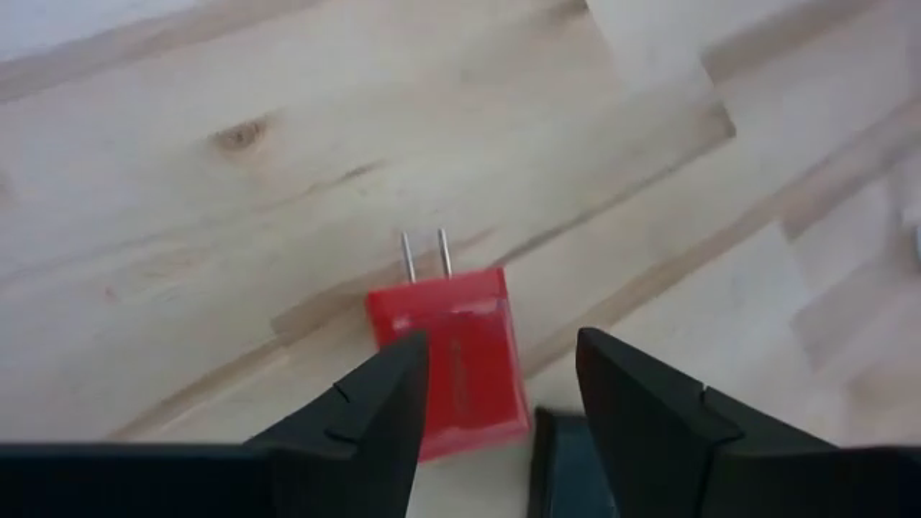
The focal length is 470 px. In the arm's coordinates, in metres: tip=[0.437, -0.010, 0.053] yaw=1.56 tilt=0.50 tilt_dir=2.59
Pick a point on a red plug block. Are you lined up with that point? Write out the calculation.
Red plug block: at (461, 359)
Spot straight below the gripper: (462, 333)
Offset right in the image ~ 0.000 m
Offset up in the image ~ -0.008 m
Image right, in the arm's axes = (cos(yaw), sin(yaw)) = (cos(1.56), sin(1.56)) = (0.011, 1.000)
Image up, in the arm's axes = (-sin(yaw), cos(yaw)) = (-1.000, 0.011)
Move = offset right * image right + offset up * image up = 0.000 * (0.011, 1.000) + (-0.008) * (-1.000, 0.011) = (0.008, 0.000) m
Target = tip + move = (0.437, -0.010) + (0.008, 0.000) = (0.445, -0.010) m
Distance to move = sqrt(0.008**2 + 0.000**2) = 0.008 m
Lined up (within 0.02 m)? 0.008 < 0.02, so yes
